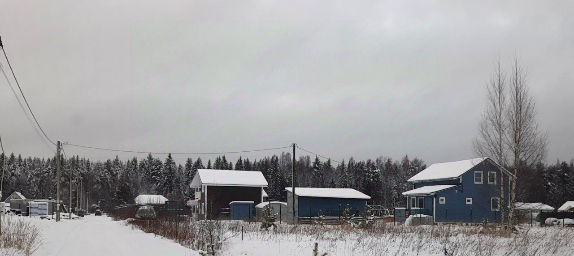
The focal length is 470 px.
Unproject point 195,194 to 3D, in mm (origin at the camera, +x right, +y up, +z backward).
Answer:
(-11209, -8195, -57781)

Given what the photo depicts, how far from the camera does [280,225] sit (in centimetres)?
2784

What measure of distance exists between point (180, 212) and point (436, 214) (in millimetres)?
22917

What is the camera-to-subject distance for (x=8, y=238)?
14430mm

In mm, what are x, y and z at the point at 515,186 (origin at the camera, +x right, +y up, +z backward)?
(13413, -3462, -27750)

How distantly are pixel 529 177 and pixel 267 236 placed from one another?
1938cm

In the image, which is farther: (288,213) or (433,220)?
(288,213)

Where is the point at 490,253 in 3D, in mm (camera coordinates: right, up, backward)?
(6443, -3999, -14977)

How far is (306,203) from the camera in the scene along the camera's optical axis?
50.8 m

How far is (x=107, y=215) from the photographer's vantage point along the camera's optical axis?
260 ft

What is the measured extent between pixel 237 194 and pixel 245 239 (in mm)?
33916

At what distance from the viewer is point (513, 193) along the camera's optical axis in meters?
27.6

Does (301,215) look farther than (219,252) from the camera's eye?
Yes

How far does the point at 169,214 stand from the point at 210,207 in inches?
439

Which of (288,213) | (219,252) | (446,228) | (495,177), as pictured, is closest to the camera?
(219,252)

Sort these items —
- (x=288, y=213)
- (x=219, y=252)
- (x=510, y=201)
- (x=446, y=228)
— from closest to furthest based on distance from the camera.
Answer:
(x=219, y=252), (x=446, y=228), (x=510, y=201), (x=288, y=213)

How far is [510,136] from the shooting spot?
28875 millimetres

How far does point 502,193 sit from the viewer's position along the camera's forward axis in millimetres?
33969

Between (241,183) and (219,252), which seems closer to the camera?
(219,252)

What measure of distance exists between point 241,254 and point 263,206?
103 feet

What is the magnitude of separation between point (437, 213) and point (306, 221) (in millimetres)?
11932

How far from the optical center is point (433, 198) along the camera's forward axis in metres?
43.2

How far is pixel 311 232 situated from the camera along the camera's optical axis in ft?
73.3
